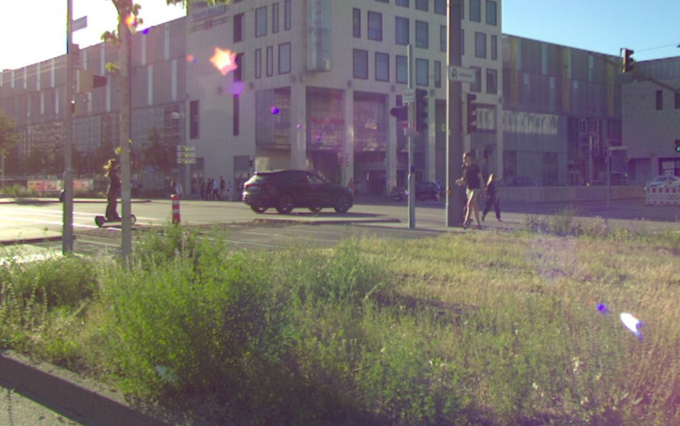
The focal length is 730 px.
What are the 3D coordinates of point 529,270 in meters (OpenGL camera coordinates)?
(2.57, -0.75, -9.92)

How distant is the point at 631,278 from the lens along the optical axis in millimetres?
8764

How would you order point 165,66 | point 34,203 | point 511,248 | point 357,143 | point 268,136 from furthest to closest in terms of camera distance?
point 165,66 > point 357,143 > point 268,136 > point 34,203 > point 511,248

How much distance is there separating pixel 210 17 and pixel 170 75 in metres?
9.41

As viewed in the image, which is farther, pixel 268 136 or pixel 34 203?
pixel 268 136

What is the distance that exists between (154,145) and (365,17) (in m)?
23.1

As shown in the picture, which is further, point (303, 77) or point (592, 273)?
point (303, 77)

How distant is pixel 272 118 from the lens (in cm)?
6173

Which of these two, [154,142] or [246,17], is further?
[154,142]

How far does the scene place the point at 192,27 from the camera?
232 feet

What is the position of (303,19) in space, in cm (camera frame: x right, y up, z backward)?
(-306, 1554, -5931)

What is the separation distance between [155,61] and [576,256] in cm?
7087

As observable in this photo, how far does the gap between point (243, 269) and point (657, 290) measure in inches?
192

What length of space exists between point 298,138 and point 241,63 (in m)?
10.9

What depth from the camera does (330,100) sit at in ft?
216

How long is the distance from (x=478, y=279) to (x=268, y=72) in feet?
181

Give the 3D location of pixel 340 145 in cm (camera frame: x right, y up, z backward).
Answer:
(2, 600, -6629)

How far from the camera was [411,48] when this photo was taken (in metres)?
67.1

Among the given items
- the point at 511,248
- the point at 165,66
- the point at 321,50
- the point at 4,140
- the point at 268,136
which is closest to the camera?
the point at 511,248

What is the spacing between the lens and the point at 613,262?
10.8 m

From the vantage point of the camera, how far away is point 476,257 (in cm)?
1114

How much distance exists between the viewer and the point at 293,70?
5929 centimetres

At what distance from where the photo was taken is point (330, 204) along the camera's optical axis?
2913 centimetres
